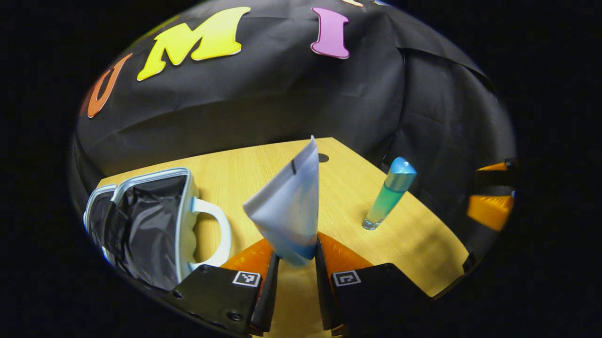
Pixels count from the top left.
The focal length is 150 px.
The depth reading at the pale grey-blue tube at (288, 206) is 0.069 m.
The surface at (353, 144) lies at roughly 0.607 m from the camera.
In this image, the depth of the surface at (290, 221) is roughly 0.074 m.
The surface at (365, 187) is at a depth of 0.310 m.
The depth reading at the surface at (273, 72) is 0.333 m.
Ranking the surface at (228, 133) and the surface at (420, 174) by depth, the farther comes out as the surface at (420, 174).
